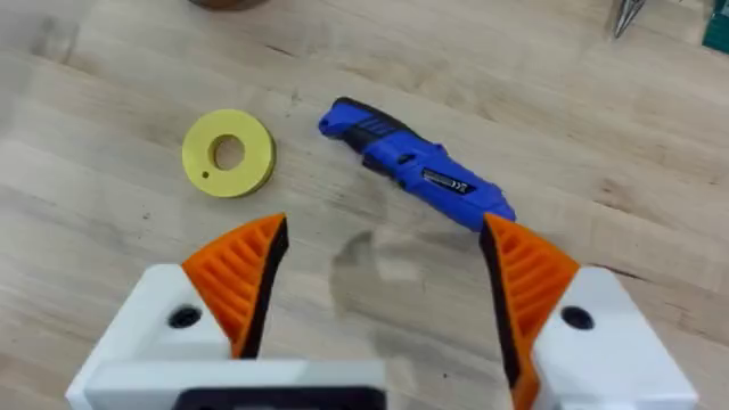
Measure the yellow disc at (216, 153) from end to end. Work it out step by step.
Real span ≈ 9.2 cm
Opposite edges: (182, 153), (275, 153)
Span in pixels = 275 − 182 = 93 px
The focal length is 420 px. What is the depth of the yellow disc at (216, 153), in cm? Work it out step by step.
Depth = focal length × real span / span in pixels = 420 × 9.2 / 93 = 41.5 cm
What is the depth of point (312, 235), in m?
0.42
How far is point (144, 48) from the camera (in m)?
0.45
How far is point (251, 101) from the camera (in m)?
0.44
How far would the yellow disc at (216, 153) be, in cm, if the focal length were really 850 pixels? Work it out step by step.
Depth = focal length × real span / span in pixels = 850 × 9.2 / 93 = 84.1 cm
